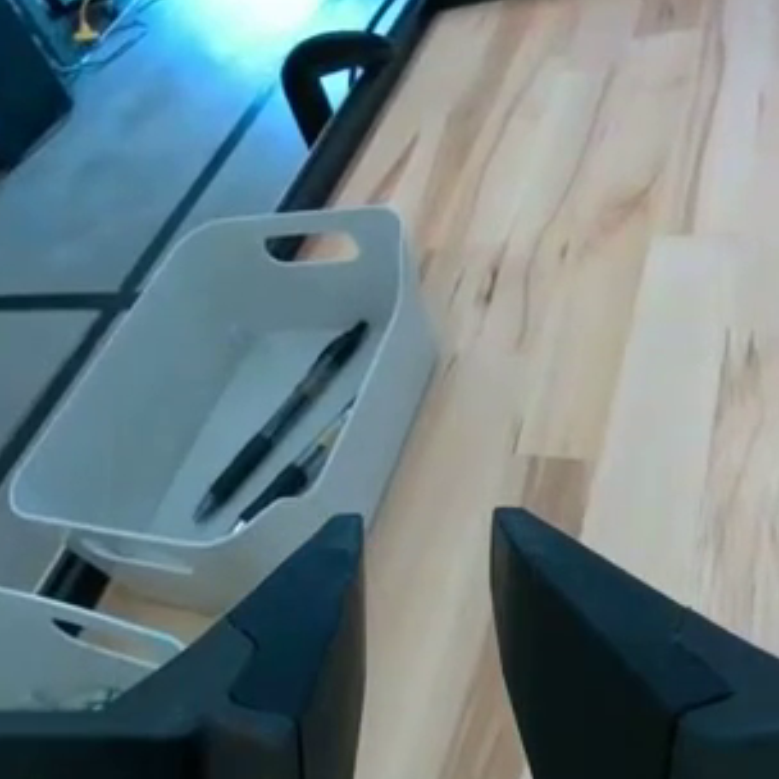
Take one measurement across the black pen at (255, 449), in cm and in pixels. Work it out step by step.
Physical size ≈ 14.4 cm
Endpoints: (196, 520), (365, 320)
Size in the image = √((365 - 196)² + (520 - 320)²) = 262 px
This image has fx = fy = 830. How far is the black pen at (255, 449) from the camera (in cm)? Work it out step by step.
Depth = focal length × physical size / size in the image = 830 × 14.4 / 262 = 45.6 cm
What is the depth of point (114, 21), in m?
4.11
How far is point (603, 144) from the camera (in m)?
0.51
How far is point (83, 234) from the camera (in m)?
2.67
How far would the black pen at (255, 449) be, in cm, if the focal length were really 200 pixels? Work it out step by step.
Depth = focal length × physical size / size in the image = 200 × 14.4 / 262 = 11.0 cm
